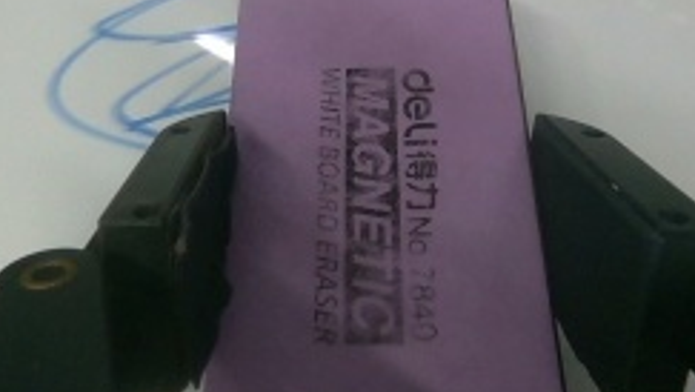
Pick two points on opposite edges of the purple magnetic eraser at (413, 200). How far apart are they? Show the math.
True size ≈ 4.1 cm
Endpoints: (235, 200), (533, 200)
Apparent size = 533 − 235 = 298 px
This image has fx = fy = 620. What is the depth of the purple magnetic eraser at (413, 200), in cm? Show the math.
Distance from the camera = focal length × true size / apparent size = 620 × 4.1 / 298 = 8.5 cm
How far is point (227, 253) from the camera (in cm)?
8.6
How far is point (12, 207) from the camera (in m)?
0.14
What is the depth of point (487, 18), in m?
0.10
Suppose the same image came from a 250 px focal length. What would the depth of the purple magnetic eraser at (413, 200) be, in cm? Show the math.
Distance from the camera = focal length × true size / apparent size = 250 × 4.1 / 298 = 3.4 cm
